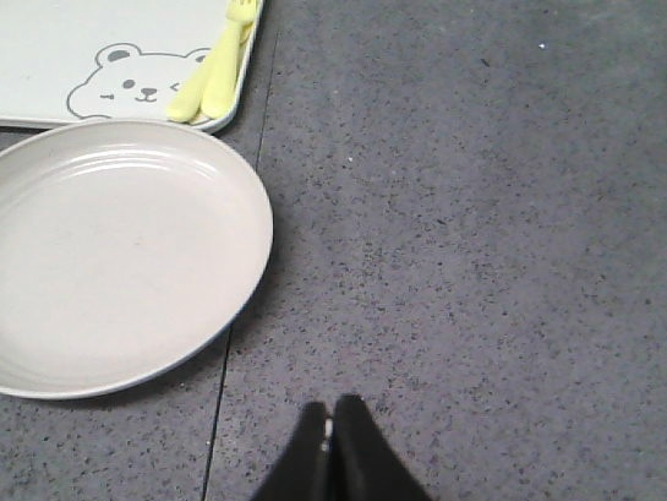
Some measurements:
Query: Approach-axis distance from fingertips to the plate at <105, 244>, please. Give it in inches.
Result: About 9.9 inches along the axis.
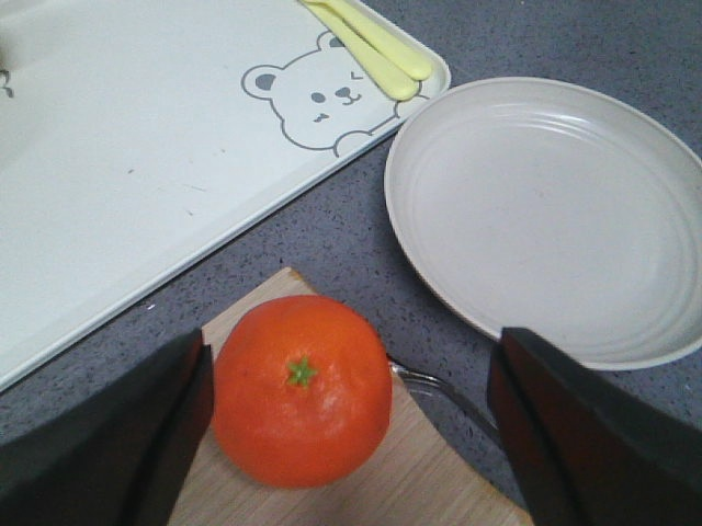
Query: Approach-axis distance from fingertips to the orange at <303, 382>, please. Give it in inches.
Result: About 2.5 inches along the axis.
